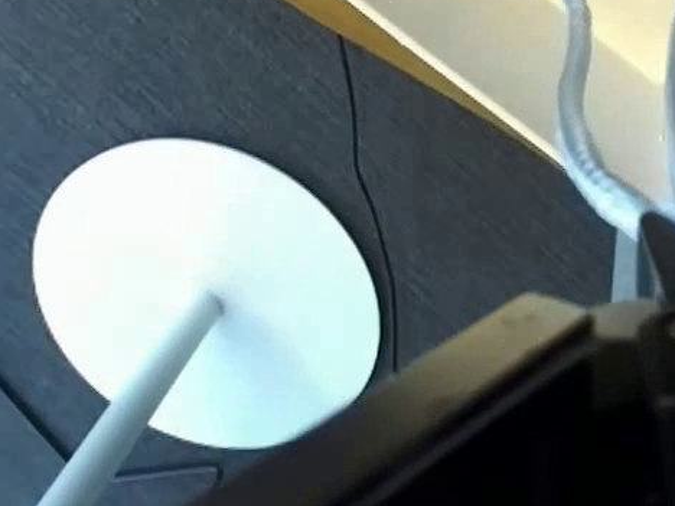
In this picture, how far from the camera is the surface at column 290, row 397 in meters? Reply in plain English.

1.83 m or so.

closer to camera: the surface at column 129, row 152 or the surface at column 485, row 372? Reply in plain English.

The surface at column 485, row 372 is closer.

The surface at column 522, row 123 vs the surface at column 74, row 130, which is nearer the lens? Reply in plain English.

The nearer one is the surface at column 522, row 123.

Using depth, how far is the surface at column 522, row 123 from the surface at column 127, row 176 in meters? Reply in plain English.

Around 1.22 m.

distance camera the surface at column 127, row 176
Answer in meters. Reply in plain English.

1.71 m or so.

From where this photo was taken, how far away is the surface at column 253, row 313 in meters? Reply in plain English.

1.76 m, roughly.

